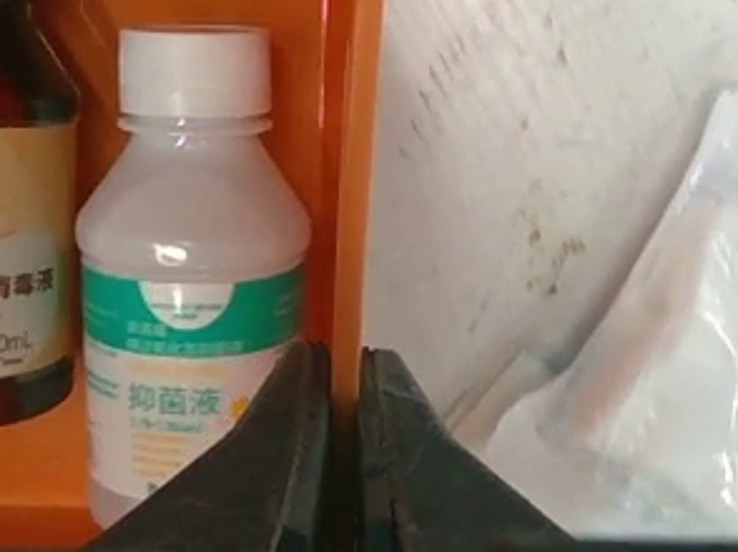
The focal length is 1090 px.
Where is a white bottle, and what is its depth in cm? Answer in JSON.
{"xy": [192, 244], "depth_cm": 19.4}
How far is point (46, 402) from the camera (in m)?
0.22
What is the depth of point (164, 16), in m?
0.22
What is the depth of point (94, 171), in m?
0.23
